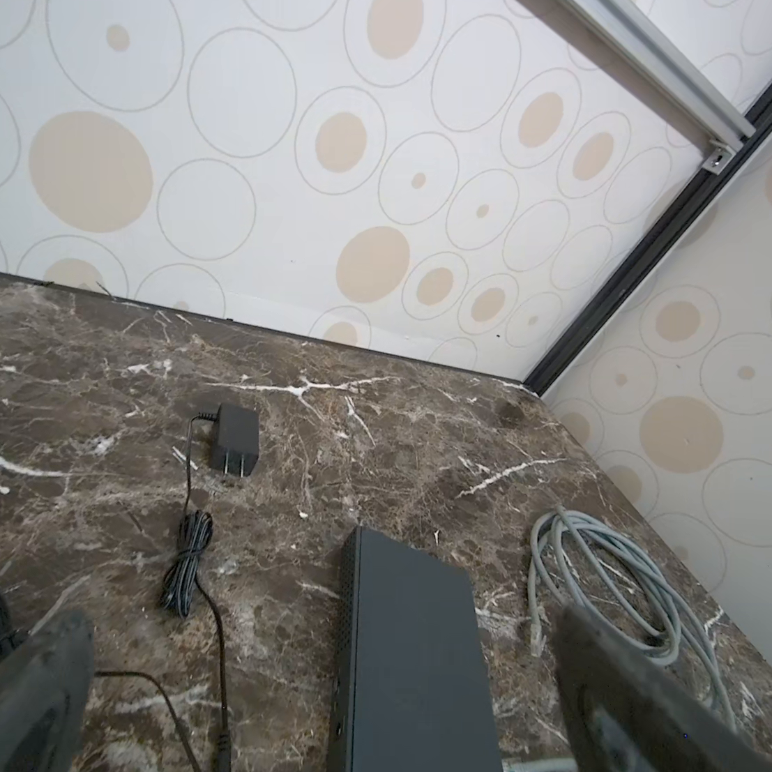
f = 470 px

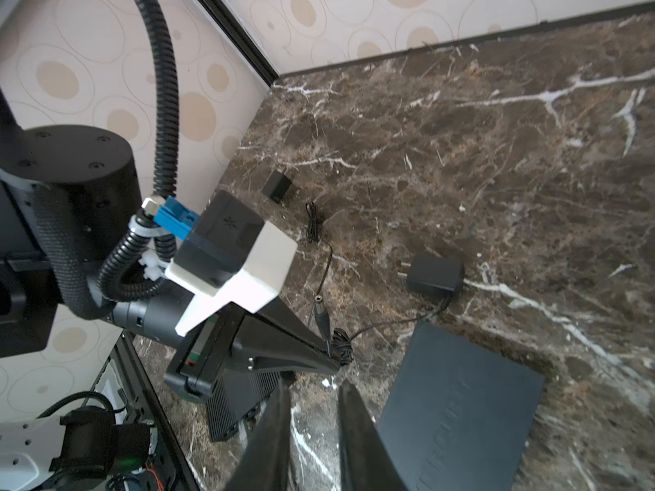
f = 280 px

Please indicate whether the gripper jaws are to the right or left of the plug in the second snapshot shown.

left

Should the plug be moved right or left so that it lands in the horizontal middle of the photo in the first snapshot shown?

right

